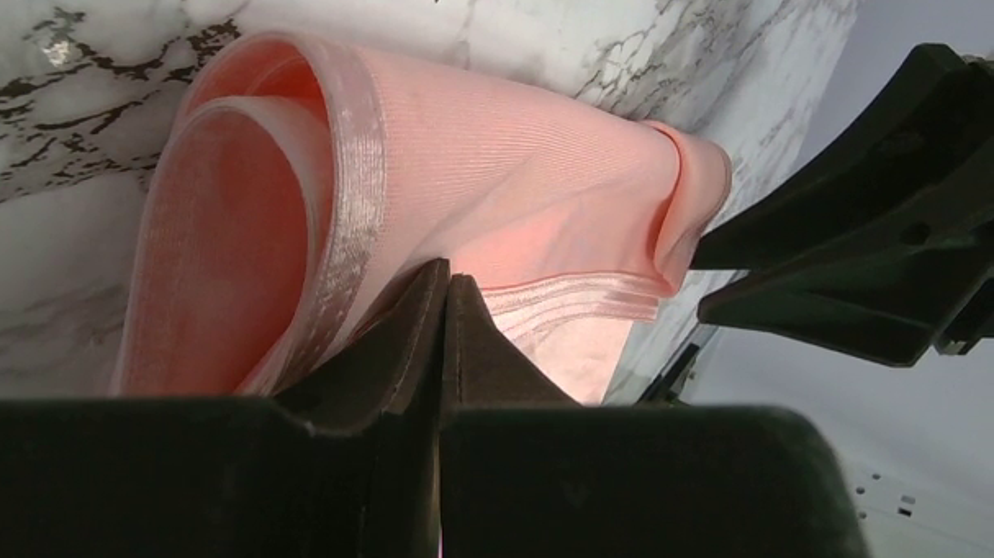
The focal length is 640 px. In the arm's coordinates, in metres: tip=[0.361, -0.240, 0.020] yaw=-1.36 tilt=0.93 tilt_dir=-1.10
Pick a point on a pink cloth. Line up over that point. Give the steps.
Pink cloth: pixel (326, 167)
Going straight down, the gripper lands at: (425, 276)
Gap right in the image ~ -0.035 m
Gap up in the image ~ 0.059 m
Image right, in the arm's axes = (cos(yaw), sin(yaw)) = (cos(-1.36), sin(-1.36)) = (0.209, -0.978)
Image up, in the arm's axes = (-sin(yaw), cos(yaw)) = (0.978, 0.209)
Move = gap right * image right + gap up * image up = -0.035 * (0.209, -0.978) + 0.059 * (0.978, 0.209) = (0.050, 0.047) m
New position = tip + move = (0.361, -0.240) + (0.050, 0.047) = (0.411, -0.193) m
Distance to move = sqrt(0.050**2 + 0.047**2) = 0.069 m
Lined up before moving (within 0.02 m)? 0.069 >= 0.02, so no
